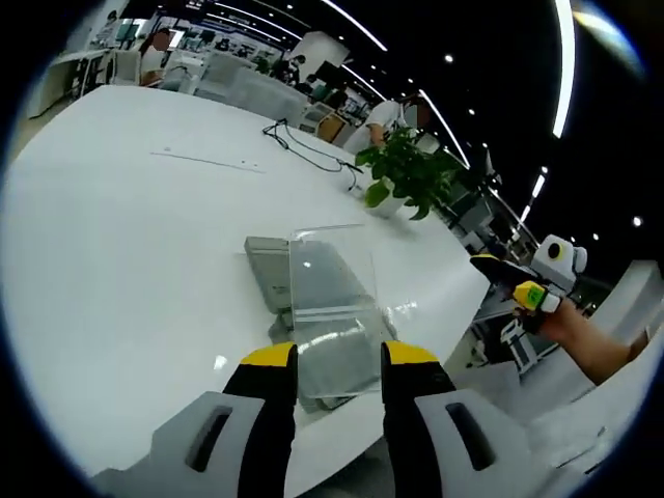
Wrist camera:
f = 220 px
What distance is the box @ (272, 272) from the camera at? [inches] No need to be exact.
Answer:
Looks like 11 inches.
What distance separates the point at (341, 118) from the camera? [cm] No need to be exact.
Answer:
The point at (341, 118) sits about 430 centimeters away.
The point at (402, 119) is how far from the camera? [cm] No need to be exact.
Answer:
I'd estimate 141 centimeters.
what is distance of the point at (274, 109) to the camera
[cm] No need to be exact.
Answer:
About 96 centimeters.
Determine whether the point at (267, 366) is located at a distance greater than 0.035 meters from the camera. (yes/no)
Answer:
Yes
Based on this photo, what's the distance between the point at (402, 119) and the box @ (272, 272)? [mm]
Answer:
1624 millimeters
